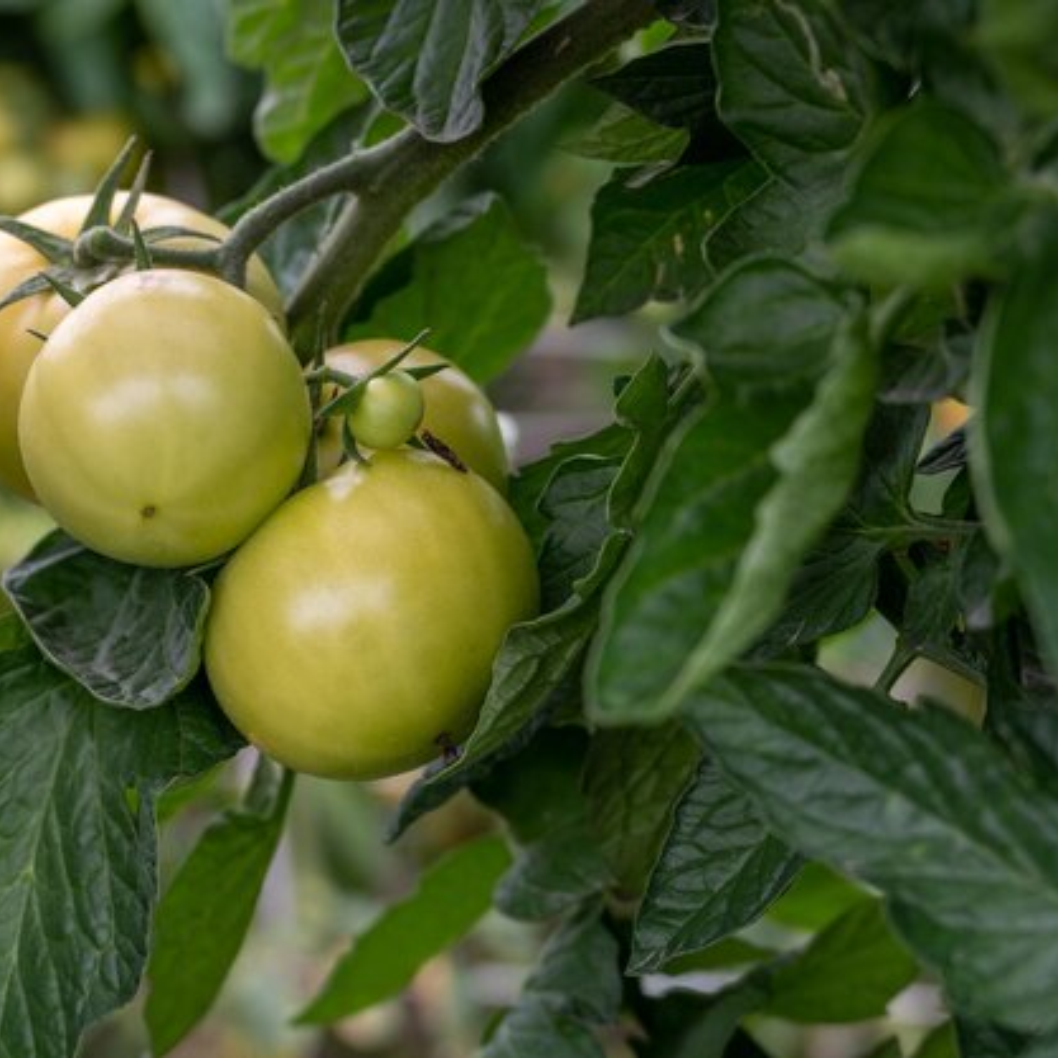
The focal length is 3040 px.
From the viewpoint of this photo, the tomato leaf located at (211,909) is 78.0 centimetres away.
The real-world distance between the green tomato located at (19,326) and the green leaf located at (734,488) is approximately 21.6 centimetres.
